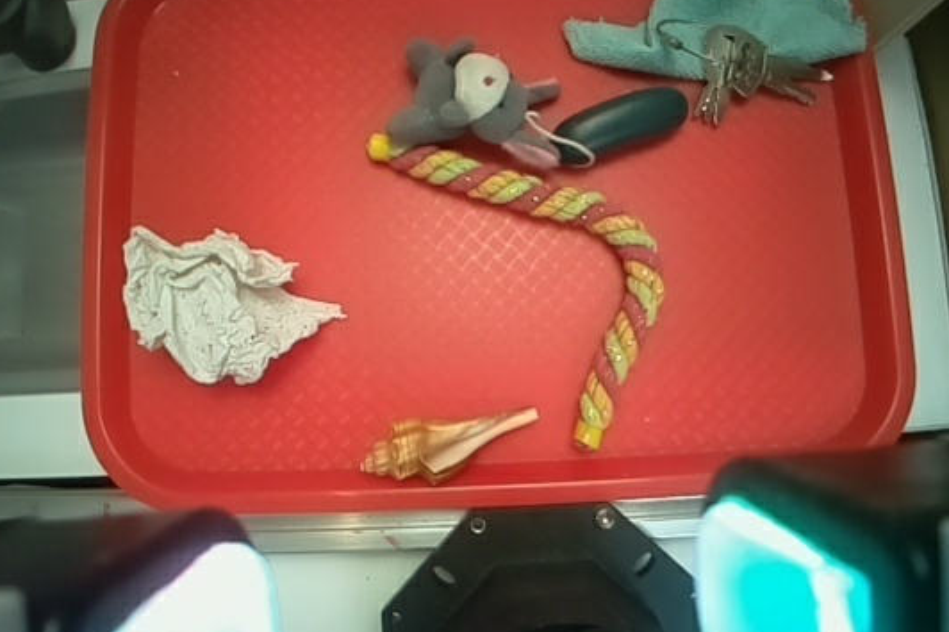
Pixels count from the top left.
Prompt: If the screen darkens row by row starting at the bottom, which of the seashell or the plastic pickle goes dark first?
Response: the seashell

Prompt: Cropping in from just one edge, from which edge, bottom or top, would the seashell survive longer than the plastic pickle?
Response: top

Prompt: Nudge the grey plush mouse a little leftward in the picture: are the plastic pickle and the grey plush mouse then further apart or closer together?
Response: further apart

